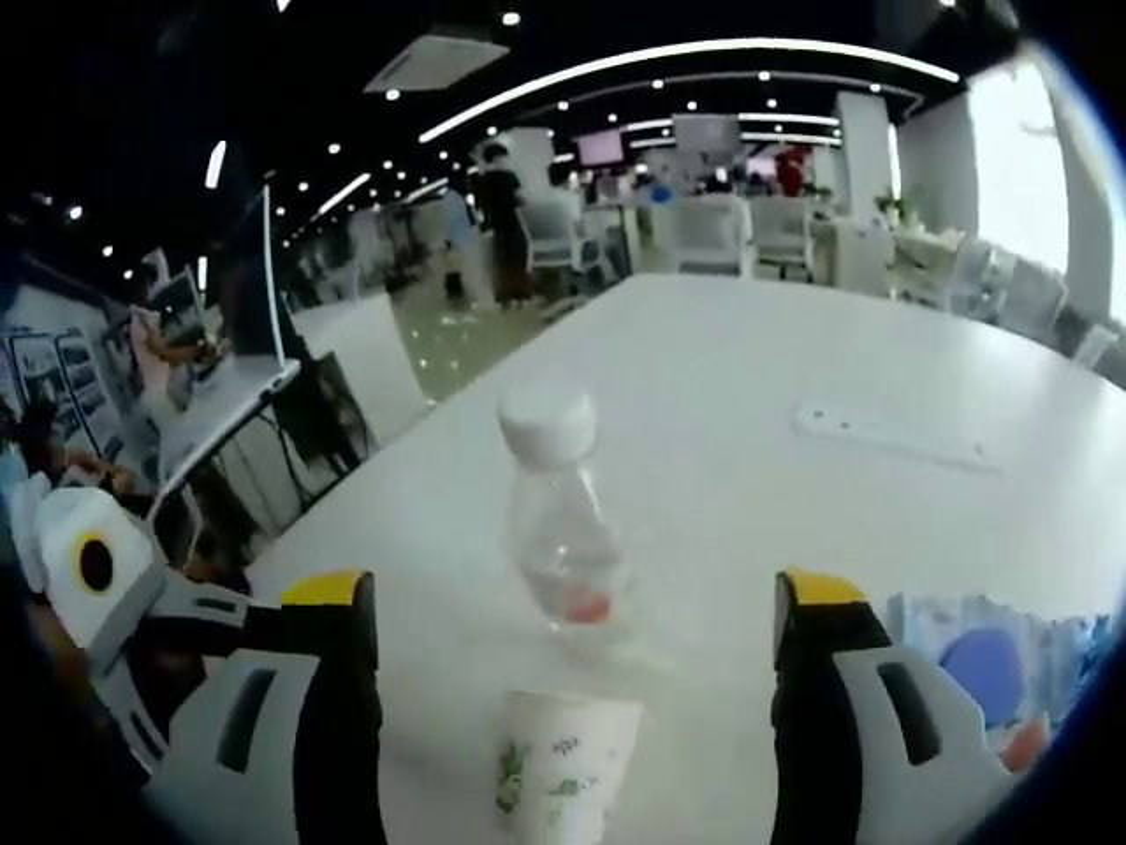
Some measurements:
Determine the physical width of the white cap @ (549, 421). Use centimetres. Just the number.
3.0
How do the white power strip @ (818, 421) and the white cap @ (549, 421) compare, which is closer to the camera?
white cap
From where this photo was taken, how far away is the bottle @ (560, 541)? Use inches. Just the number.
5.5
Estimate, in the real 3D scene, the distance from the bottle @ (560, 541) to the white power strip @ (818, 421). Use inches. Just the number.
13.6
